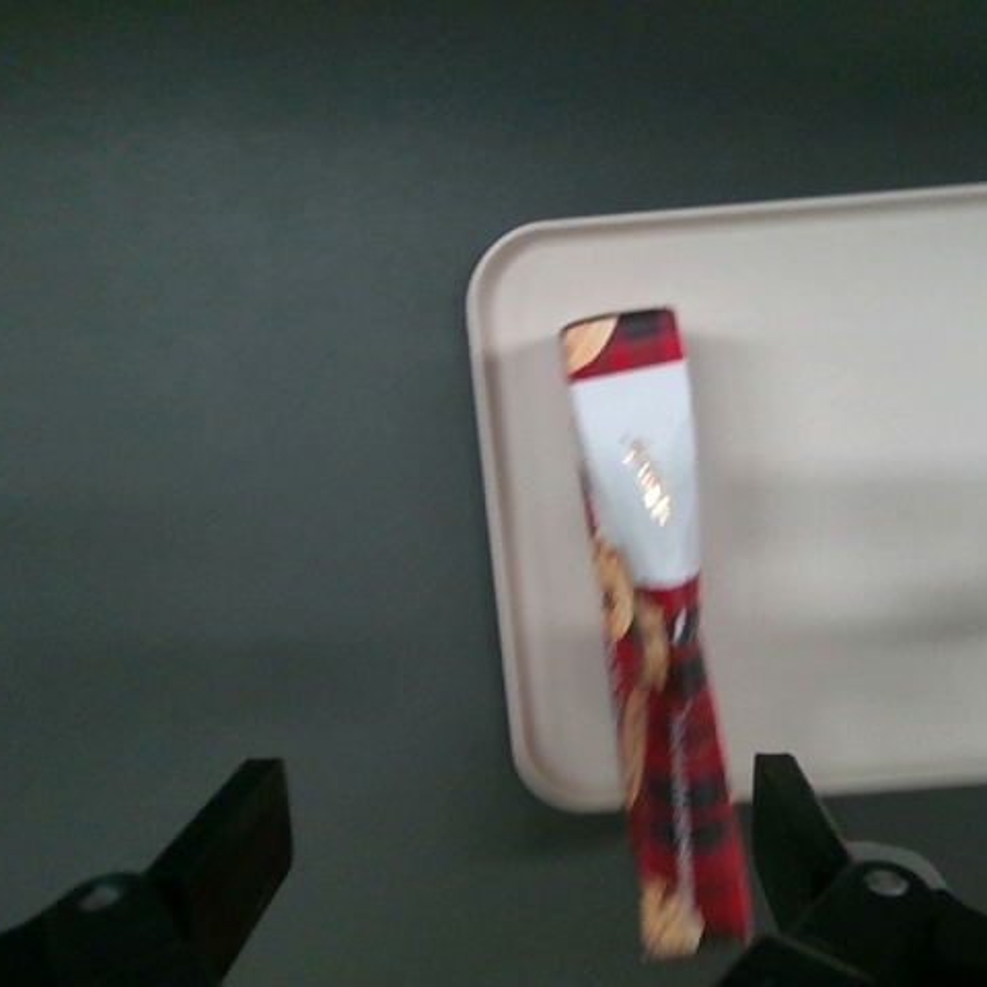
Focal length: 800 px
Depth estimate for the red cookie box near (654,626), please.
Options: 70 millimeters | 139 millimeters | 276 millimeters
276 millimeters
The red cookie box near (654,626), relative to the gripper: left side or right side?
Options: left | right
right
